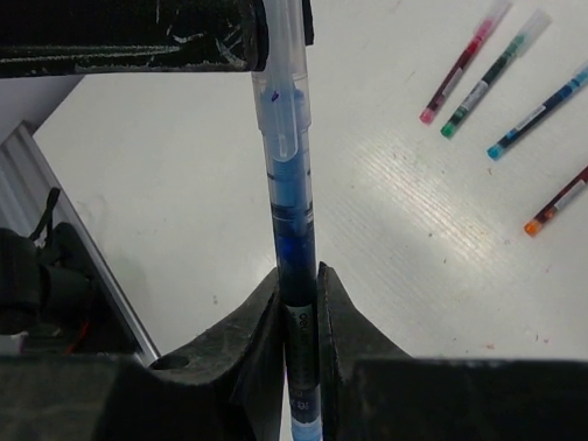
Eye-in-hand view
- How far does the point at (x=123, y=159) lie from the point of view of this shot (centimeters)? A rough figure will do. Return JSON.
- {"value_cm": 58}
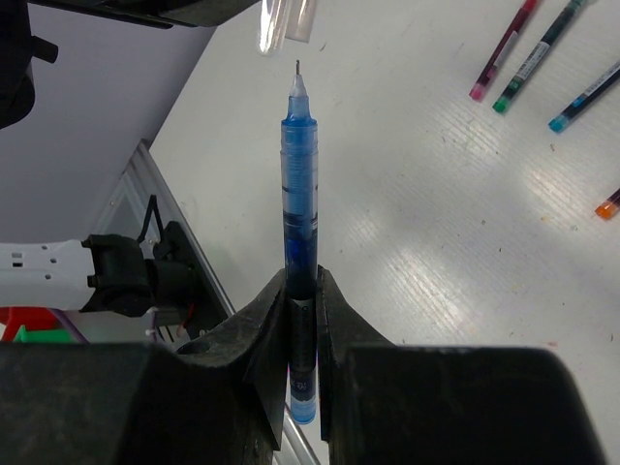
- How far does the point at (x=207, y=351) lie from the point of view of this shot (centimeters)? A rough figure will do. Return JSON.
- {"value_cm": 7}
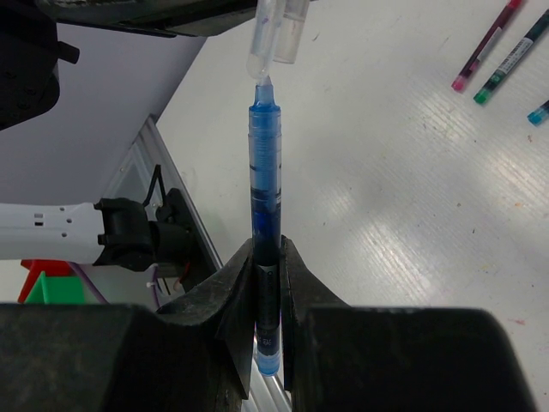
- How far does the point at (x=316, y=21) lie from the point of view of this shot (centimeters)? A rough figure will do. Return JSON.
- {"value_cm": 44}
